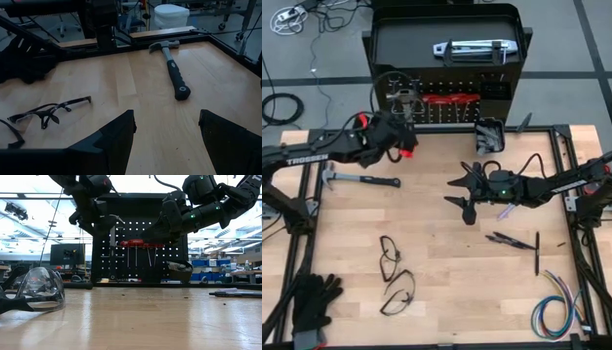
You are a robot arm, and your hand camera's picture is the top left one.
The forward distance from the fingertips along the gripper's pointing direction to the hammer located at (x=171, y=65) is 12.1 in.
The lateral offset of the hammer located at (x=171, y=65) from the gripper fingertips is 1.7 in right.
